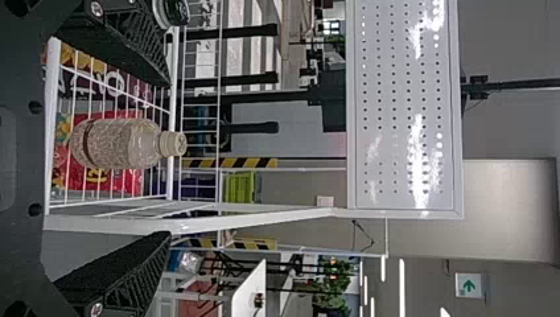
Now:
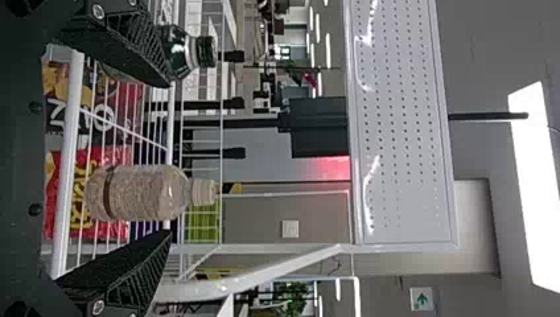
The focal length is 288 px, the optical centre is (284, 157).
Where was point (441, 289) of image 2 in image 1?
[492, 278]
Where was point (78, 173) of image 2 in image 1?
hidden
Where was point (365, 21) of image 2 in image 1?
out of view
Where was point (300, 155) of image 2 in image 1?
[331, 129]
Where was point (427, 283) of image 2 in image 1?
[477, 270]
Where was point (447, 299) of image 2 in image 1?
[497, 288]
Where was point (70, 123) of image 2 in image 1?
[50, 78]
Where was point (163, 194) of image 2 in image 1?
[132, 144]
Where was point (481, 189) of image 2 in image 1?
[545, 168]
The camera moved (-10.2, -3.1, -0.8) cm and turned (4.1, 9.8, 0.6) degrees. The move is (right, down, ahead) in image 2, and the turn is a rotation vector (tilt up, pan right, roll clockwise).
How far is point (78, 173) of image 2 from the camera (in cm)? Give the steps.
In image 1: hidden, so can't triangulate
Depth ≈ 49.2 cm
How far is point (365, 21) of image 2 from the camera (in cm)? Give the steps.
In image 1: out of view, so can't triangulate
Depth ≈ 57.7 cm
